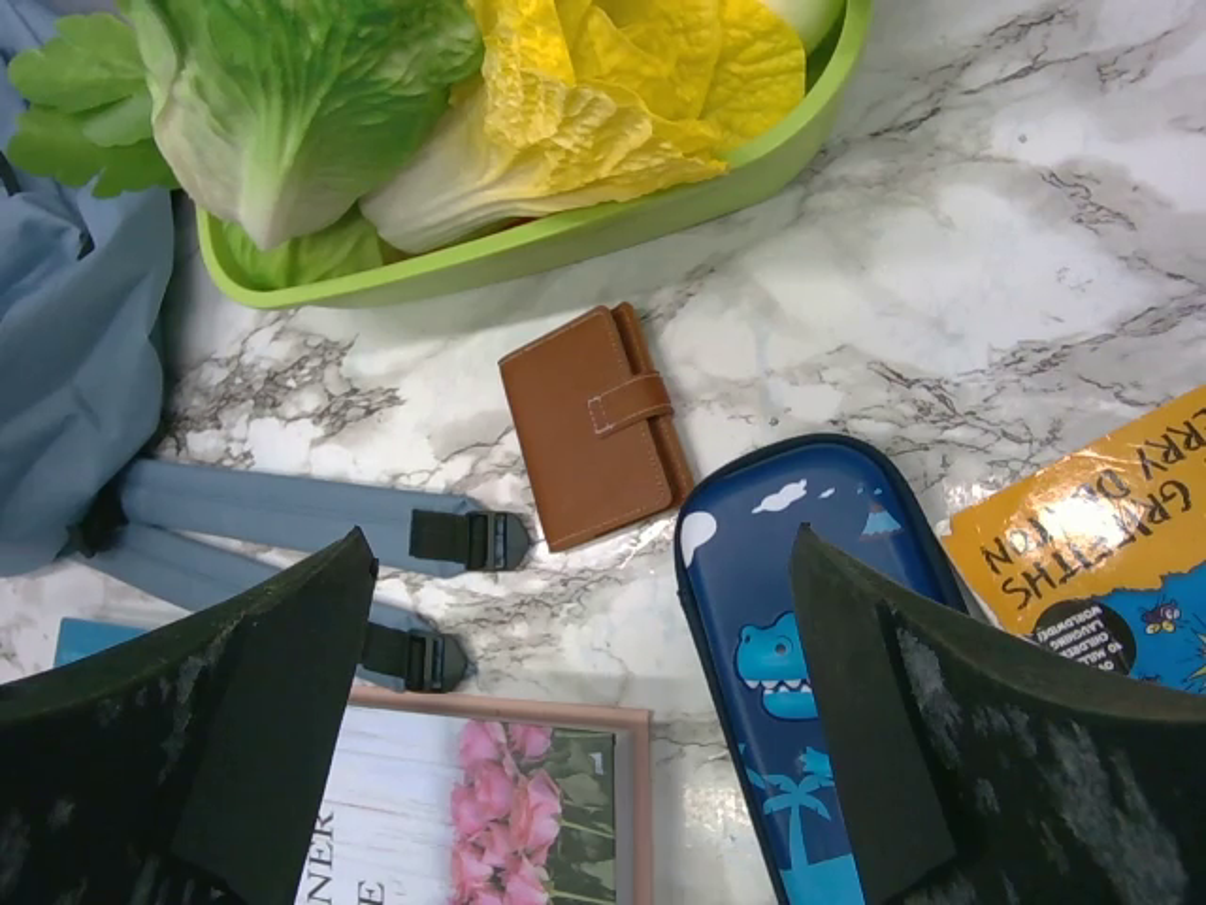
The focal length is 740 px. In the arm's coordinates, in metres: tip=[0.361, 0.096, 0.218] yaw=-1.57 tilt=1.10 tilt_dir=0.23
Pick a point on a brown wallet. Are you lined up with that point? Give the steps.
Brown wallet: pixel (588, 400)
Spot straight below the gripper: (761, 571)
Error right in the image ≈ -0.084 m
Error up in the image ≈ 0.084 m
Image right, in the arm's axes = (cos(yaw), sin(yaw)) = (cos(-1.57), sin(-1.57)) = (0.001, -1.000)
Image up, in the arm's axes = (-sin(yaw), cos(yaw)) = (1.000, 0.001)
Move = error right * image right + error up * image up = -0.084 * (0.001, -1.000) + 0.084 * (1.000, 0.001) = (0.084, 0.084) m
Target = tip + move = (0.361, 0.096) + (0.084, 0.084) = (0.445, 0.180) m
Distance to move = sqrt(0.084^2 + 0.084^2) = 0.119 m
Lined up (within 0.02 m)? 0.119 >= 0.02, so no
